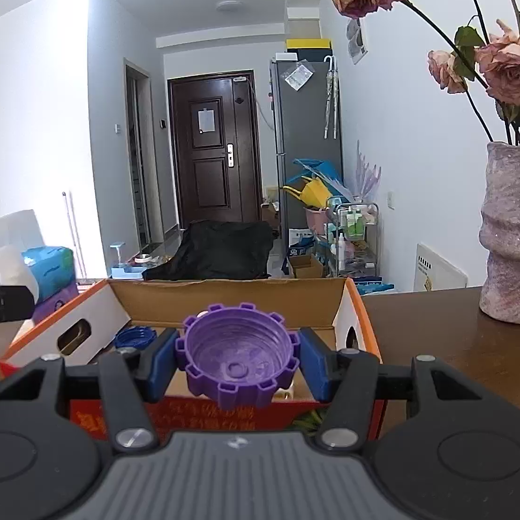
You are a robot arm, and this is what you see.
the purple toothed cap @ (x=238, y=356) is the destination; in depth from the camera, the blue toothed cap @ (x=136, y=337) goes closer
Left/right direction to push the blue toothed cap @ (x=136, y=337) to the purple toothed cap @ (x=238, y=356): right.
